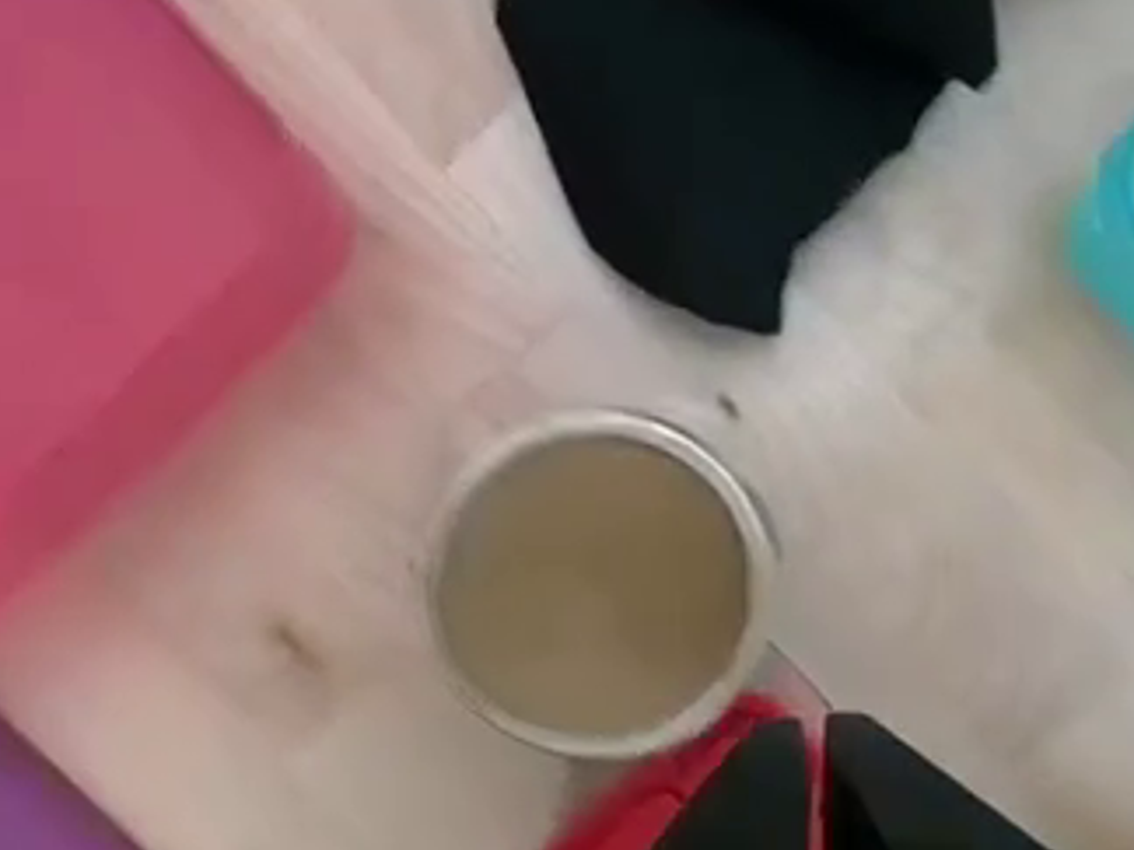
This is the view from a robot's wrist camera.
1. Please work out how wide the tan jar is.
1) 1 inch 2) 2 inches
2
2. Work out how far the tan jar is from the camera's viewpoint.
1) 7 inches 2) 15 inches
1
